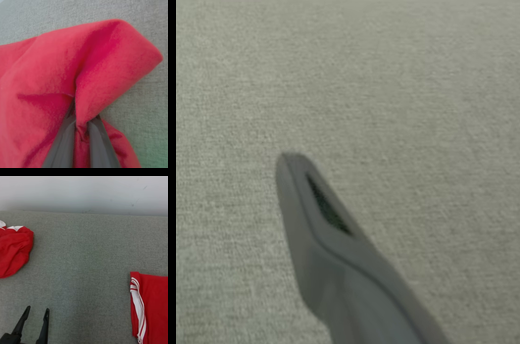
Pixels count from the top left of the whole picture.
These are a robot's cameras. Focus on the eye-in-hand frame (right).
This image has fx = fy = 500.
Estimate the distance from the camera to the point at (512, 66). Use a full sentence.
The photo places the point at (512, 66) at a depth of 33.4 cm.

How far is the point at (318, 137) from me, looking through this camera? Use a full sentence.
The camera depth at the point at (318, 137) is 23.8 cm.

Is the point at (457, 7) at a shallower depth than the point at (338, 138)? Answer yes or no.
no

